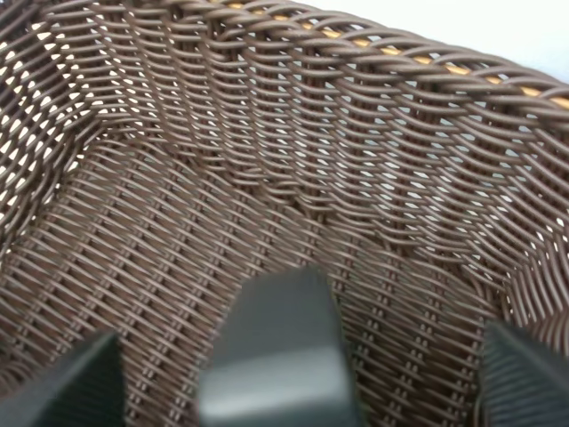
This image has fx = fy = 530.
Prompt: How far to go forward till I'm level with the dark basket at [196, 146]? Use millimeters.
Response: 194 millimeters

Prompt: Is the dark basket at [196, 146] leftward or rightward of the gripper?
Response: left

